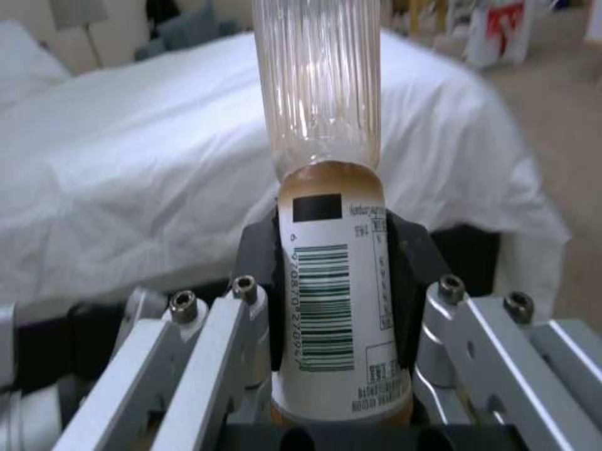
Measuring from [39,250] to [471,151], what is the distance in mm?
738

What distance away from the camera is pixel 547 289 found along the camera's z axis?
60.0cm

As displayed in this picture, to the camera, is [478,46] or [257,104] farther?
[478,46]

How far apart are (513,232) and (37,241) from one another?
846mm

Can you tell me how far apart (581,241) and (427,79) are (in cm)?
82.2

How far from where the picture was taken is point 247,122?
0.524 m

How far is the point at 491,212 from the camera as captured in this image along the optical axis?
0.525m

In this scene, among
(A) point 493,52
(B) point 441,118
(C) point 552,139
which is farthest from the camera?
(A) point 493,52

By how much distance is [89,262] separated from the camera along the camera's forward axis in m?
0.534

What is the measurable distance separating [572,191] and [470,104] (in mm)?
964

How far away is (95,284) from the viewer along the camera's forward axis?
0.539m

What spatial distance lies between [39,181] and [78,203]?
0.103 meters

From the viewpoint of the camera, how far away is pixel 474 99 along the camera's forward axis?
482 mm

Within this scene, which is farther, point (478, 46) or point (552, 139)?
point (478, 46)

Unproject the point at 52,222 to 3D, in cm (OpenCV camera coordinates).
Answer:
(-43.6, 0.3, 52.8)

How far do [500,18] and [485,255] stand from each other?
2.055m

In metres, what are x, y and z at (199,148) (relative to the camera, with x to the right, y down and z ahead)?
(-0.177, -0.094, 0.522)

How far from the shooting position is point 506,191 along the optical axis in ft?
1.649

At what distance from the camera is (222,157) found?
0.516 meters

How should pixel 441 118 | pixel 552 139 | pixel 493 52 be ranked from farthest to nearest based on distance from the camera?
pixel 493 52, pixel 552 139, pixel 441 118

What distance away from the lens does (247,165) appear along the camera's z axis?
1.713 ft

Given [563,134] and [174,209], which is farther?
[563,134]

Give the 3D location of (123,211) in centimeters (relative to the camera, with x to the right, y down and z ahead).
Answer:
(-31.4, -1.3, 53.1)
